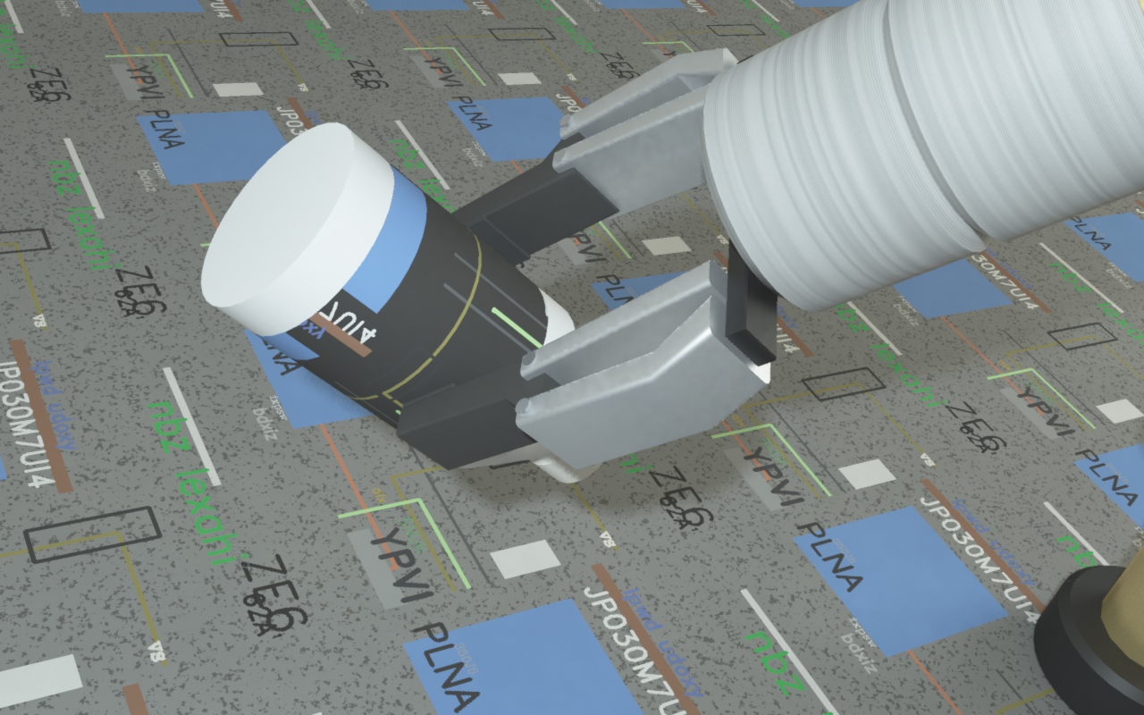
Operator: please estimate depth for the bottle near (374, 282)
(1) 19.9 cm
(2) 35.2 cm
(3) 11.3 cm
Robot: (2) 35.2 cm
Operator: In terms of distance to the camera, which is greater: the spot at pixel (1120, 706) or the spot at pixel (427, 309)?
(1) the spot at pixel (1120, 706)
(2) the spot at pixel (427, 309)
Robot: (1) the spot at pixel (1120, 706)
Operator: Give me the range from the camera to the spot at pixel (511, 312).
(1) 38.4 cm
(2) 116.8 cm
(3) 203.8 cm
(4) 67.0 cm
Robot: (1) 38.4 cm
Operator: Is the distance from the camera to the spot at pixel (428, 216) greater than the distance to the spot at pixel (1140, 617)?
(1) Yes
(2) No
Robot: (2) No
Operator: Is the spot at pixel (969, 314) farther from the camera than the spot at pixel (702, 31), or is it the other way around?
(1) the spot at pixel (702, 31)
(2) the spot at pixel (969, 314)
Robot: (1) the spot at pixel (702, 31)
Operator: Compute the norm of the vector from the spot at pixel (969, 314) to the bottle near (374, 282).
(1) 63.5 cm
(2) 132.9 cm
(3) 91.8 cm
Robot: (1) 63.5 cm
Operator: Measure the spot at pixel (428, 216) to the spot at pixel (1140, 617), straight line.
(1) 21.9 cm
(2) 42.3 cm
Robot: (2) 42.3 cm
